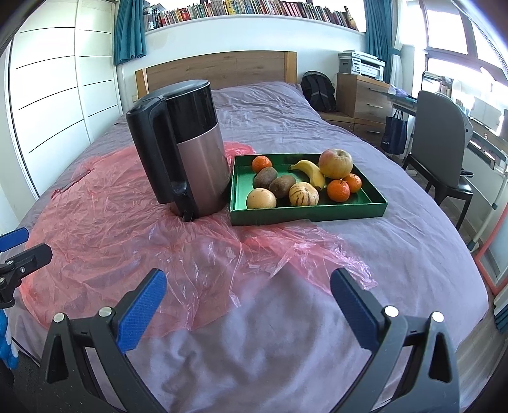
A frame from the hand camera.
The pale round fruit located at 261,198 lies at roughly 32.4 cm from the camera.
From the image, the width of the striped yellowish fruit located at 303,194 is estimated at 5.3 cm.
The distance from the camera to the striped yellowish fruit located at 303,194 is 32.2 cm.
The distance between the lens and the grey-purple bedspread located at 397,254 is 23.4 cm.
